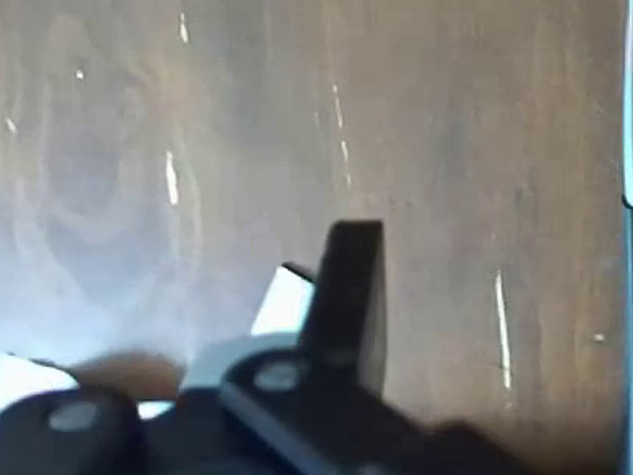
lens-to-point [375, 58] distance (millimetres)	373
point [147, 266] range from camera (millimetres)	443
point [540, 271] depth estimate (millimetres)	385
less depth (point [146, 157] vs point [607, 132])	point [607, 132]
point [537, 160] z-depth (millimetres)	368
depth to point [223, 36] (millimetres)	390
